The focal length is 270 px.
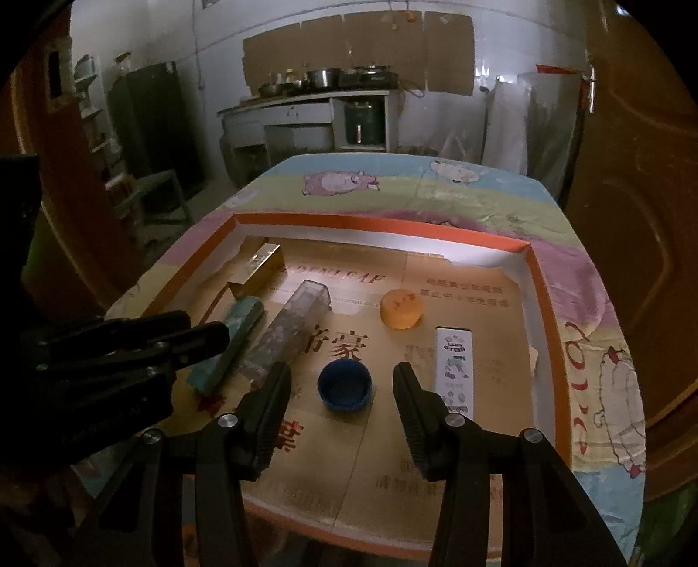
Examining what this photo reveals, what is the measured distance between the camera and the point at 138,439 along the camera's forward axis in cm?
5.7

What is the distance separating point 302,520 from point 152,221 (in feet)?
7.902

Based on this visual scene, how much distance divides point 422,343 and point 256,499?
0.464 ft

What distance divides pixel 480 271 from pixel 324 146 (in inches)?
72.14

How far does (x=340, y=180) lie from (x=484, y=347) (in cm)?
32.7

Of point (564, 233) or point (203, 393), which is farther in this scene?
point (564, 233)

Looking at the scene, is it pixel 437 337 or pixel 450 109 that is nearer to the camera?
pixel 437 337

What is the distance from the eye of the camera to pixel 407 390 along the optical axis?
0.095 meters

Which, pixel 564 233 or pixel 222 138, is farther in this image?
pixel 222 138

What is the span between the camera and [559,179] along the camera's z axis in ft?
2.618

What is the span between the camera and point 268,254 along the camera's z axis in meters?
0.229

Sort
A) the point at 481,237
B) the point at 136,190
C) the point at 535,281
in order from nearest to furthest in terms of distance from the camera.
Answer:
the point at 535,281, the point at 481,237, the point at 136,190

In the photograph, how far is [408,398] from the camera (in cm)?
9.0

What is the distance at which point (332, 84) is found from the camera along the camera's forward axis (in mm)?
1251

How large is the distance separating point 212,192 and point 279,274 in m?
2.516

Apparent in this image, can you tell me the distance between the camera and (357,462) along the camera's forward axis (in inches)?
4.98

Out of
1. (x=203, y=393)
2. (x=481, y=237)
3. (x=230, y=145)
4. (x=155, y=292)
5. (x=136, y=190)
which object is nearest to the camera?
(x=203, y=393)

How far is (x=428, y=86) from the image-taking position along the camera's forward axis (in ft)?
4.448

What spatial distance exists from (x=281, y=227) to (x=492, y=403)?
0.796 feet

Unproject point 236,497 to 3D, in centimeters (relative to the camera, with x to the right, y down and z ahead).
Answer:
(-2.6, 4.8, 4.9)

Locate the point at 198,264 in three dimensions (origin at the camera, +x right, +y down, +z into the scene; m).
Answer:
(-0.141, -0.033, 0.233)

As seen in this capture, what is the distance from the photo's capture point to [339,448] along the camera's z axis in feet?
0.435

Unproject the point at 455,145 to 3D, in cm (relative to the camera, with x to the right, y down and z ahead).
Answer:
(50.2, -69.3, 99.8)
